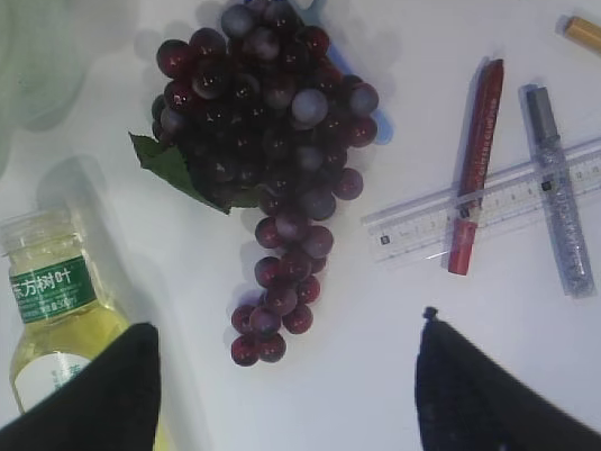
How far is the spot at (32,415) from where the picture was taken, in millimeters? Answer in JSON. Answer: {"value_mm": 82}
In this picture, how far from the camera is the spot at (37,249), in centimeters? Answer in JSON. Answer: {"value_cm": 30.1}
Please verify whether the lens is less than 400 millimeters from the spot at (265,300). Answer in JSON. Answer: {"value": true}
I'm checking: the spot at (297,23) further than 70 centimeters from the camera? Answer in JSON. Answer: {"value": false}
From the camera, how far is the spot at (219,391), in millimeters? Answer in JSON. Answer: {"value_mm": 358}
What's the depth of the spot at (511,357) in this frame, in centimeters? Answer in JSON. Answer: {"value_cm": 35.8}
